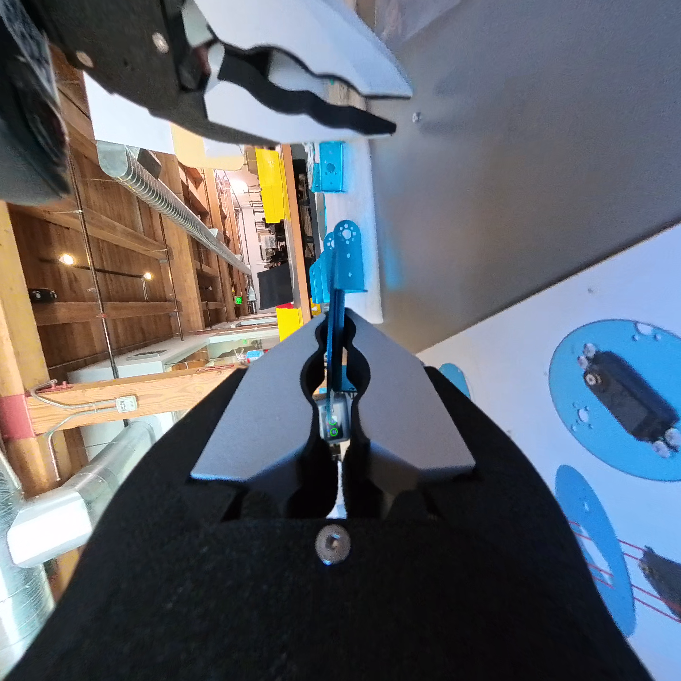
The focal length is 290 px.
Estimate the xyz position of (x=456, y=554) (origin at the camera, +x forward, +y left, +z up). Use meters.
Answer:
(0.049, -0.019, -0.035)

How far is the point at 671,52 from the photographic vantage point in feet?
0.196

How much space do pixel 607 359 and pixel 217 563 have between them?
0.333 ft

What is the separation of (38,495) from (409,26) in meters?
3.247

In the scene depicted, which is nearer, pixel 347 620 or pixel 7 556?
pixel 347 620

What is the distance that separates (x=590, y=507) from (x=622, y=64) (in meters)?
0.116

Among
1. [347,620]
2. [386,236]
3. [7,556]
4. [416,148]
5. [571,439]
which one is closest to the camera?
[347,620]

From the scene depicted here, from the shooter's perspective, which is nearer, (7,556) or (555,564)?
(555,564)

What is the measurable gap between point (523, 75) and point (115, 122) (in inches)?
51.36

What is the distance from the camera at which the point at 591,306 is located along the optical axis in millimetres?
81

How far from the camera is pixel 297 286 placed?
119.7 centimetres

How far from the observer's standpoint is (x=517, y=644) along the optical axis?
0.040 m

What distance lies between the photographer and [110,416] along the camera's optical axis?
7.474 ft

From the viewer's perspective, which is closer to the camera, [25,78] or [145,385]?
[25,78]

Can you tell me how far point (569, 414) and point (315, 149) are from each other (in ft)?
1.101

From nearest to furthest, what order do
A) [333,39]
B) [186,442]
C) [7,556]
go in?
[186,442]
[333,39]
[7,556]

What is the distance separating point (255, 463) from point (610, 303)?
0.097 meters

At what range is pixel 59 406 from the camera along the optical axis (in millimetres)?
2188

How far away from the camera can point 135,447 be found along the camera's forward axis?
3.101 metres

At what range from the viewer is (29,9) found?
11.6cm

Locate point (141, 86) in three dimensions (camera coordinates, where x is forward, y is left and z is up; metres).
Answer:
(0.144, 0.098, 0.125)

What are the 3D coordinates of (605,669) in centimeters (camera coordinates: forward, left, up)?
(3.8, -3.4, -4.3)

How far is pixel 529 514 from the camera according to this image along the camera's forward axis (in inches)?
2.28
